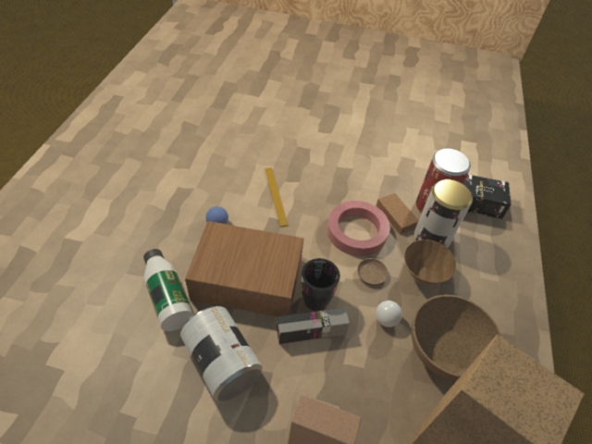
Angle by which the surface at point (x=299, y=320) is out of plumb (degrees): 90°
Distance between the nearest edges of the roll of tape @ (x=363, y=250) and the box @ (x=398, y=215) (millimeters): 13 millimeters
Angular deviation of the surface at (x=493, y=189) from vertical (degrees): 90°
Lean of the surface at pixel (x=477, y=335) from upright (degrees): 33°
